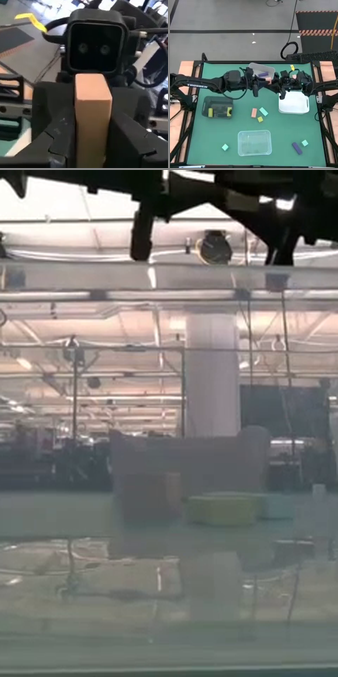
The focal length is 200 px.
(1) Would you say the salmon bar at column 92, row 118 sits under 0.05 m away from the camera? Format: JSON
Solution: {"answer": false}
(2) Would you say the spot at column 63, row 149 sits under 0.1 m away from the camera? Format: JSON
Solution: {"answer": true}
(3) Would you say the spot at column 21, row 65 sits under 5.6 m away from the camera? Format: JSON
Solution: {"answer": true}
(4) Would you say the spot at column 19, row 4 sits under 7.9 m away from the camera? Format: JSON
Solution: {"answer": true}
